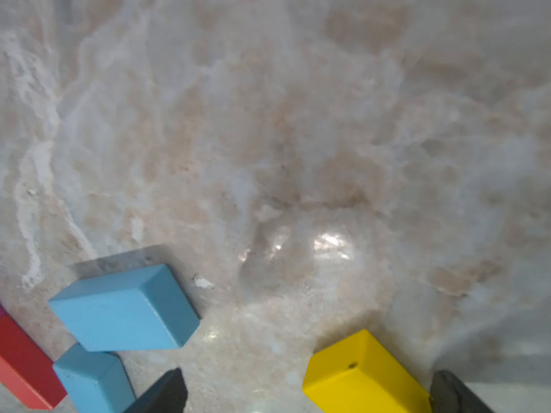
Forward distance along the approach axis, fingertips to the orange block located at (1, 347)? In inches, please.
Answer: 1.9
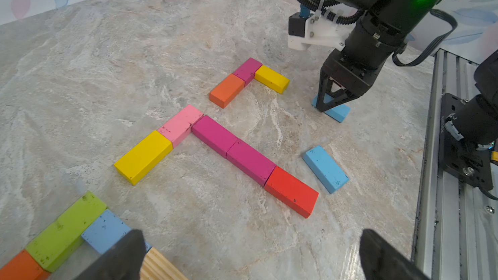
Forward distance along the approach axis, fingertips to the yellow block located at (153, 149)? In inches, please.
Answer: 6.5
